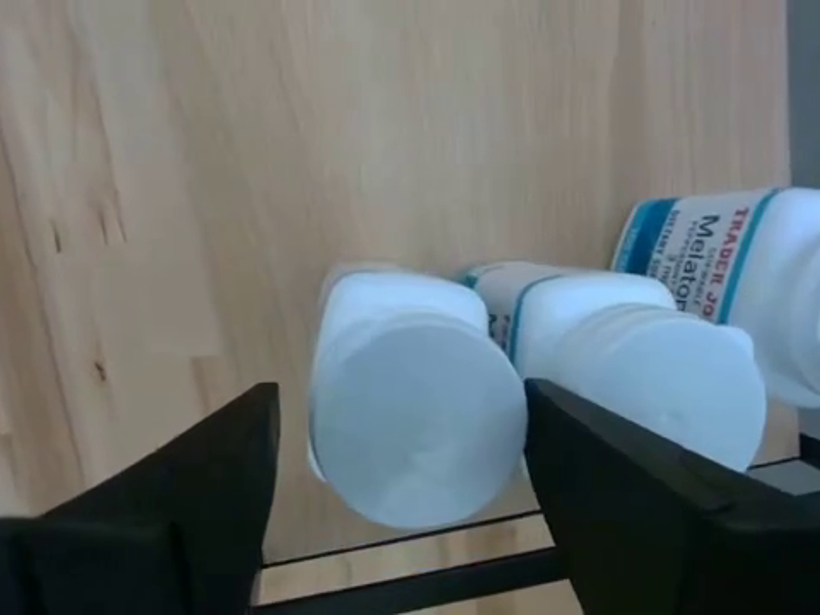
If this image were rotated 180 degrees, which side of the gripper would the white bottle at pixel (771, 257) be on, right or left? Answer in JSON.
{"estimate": "left"}
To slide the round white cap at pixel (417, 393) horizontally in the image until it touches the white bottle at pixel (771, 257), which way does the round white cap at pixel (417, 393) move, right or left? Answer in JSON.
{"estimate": "right"}
